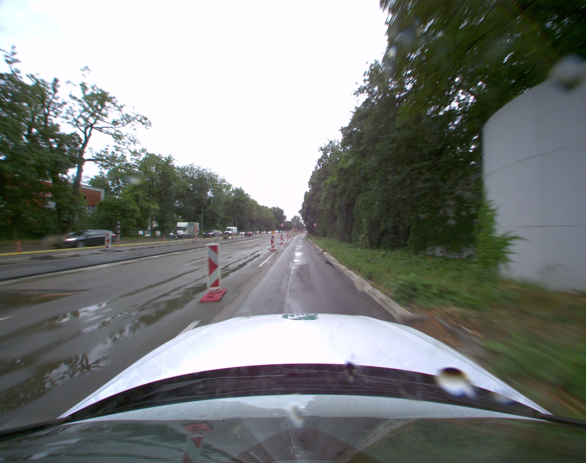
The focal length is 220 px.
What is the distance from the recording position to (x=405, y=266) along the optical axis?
783 centimetres

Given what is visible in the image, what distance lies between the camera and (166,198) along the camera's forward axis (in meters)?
40.5

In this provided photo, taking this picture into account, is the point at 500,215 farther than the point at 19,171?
No

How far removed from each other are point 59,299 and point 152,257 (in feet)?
28.1

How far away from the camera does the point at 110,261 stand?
424 inches

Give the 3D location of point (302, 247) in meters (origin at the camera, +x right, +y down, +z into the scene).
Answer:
(0.53, 1.64, 21.51)

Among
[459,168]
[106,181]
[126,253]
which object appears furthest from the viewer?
[106,181]

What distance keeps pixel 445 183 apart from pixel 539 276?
25.9 ft

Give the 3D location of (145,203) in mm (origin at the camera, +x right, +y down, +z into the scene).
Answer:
(-24027, -4244, 34818)

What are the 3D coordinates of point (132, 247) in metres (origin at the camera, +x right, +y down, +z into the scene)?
(-14.37, 1.46, 19.15)

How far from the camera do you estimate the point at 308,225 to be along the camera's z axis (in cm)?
7345

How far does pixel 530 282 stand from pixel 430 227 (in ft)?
24.5

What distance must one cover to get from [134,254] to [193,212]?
34.8 m

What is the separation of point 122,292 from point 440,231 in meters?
11.4

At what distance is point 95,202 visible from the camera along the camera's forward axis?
110 feet

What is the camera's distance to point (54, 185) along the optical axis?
23290 millimetres

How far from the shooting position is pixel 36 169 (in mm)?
17238

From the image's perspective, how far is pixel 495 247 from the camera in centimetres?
573

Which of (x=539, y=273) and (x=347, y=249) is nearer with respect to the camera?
(x=539, y=273)

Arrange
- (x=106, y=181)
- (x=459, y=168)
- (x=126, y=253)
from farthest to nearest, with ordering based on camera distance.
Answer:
(x=106, y=181) > (x=126, y=253) > (x=459, y=168)

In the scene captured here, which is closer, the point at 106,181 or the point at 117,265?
the point at 117,265

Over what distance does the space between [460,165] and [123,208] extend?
35869 mm

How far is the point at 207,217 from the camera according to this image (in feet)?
193
